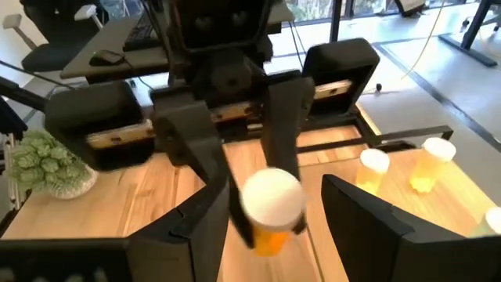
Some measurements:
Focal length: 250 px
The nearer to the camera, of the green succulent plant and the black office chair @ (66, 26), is the green succulent plant.
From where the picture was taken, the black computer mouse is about 81.7 cm away.
